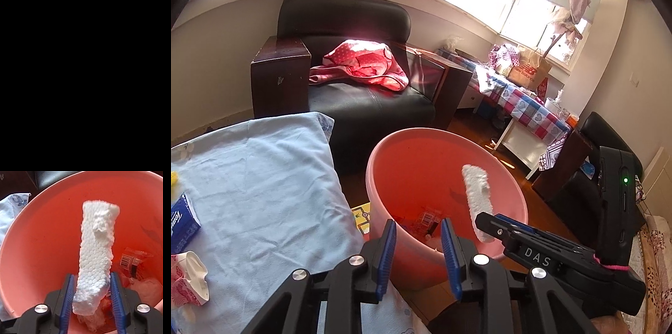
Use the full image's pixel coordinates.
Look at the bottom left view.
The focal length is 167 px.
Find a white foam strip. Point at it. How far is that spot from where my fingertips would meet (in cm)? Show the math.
Where the fingertips would meet: at (92, 280), depth ≈ 12.9 cm
White foam strip: at (96, 251), depth ≈ 12.9 cm
Forward = object depth − fingertip depth = 12.9 − 12.9 = 0.0 cm
Right of the fingertips ≈ 0.3 cm
Down from the fingertips ≈ -2.4 cm
Total distance = √(forward² + right² + down²) = √(0.0² + 0.3² + (-2.4)²) = 2.4 cm
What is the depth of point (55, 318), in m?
0.076
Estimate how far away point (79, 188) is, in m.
0.248
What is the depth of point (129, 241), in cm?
30.5
